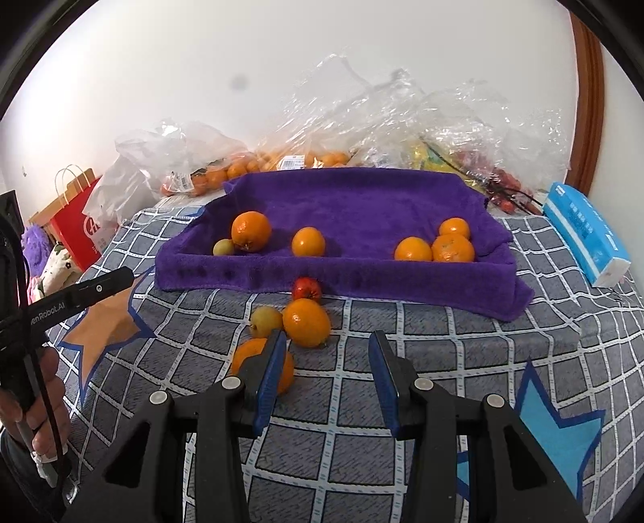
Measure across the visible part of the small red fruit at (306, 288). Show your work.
Real span ≈ 2.2 cm
Endpoints: (292, 287), (320, 289)
Span in pixels = √((320 − 292)² + (289 − 287)²) = 28 px
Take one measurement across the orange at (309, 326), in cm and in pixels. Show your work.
Real span ≈ 3.6 cm
Endpoints: (290, 303), (322, 342)
Span in pixels = √((322 − 290)² + (342 − 303)²) = 50 px
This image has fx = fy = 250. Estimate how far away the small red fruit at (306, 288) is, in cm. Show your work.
Depth = focal length × real span ÷ span in pixels = 250 × 2.2 ÷ 28 = 19.6 cm
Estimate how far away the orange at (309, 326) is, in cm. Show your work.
Depth = focal length × real span ÷ span in pixels = 250 × 3.6 ÷ 50 = 18.0 cm
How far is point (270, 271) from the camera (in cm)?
20.5
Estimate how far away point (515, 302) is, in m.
0.173
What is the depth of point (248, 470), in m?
0.106
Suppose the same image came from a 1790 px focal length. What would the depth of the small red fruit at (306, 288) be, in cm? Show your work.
Depth = focal length × real span ÷ span in pixels = 1790 × 2.2 ÷ 28 = 140.6 cm
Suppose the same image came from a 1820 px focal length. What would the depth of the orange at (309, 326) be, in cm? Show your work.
Depth = focal length × real span ÷ span in pixels = 1820 × 3.6 ÷ 50 = 131.0 cm
